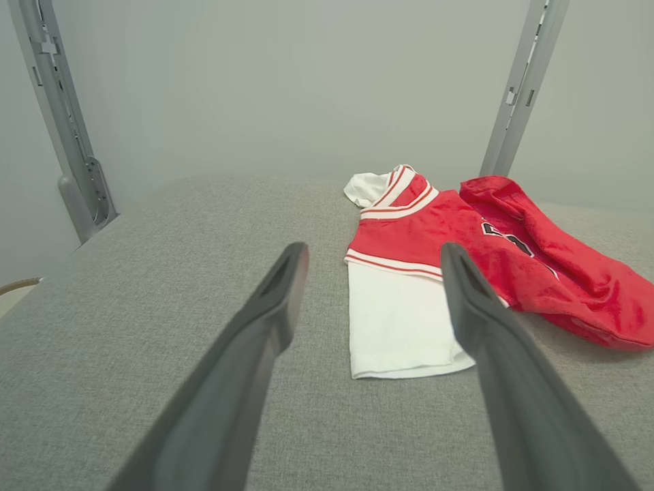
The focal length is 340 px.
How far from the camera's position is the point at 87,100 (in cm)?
79.0

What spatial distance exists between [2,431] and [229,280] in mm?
176

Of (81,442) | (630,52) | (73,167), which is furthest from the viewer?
(73,167)

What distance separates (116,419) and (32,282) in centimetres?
56.9

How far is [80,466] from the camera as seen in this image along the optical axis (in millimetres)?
206

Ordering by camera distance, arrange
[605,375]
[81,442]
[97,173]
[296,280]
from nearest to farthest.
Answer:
[296,280], [81,442], [605,375], [97,173]

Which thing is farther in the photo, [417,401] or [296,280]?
[417,401]

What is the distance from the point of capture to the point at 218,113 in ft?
2.55

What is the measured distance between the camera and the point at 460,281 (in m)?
0.09

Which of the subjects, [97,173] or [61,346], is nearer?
[61,346]

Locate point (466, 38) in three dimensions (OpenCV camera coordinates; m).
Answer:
(0.284, -0.423, 0.634)

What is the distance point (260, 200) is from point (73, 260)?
21.1 centimetres

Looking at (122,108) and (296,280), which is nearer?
(296,280)

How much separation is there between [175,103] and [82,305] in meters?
0.62

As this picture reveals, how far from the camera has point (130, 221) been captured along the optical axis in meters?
0.42

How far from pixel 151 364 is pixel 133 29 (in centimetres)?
74.2

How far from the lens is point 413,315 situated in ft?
0.93

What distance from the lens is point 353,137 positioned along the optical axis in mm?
773

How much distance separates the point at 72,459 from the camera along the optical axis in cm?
20.8

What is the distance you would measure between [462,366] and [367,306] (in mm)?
90

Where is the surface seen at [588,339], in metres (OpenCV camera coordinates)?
(0.229, 0.084, 0.270)

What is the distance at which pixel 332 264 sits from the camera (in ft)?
1.12

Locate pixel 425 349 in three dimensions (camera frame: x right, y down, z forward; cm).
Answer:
(7.8, 8.2, 25.9)
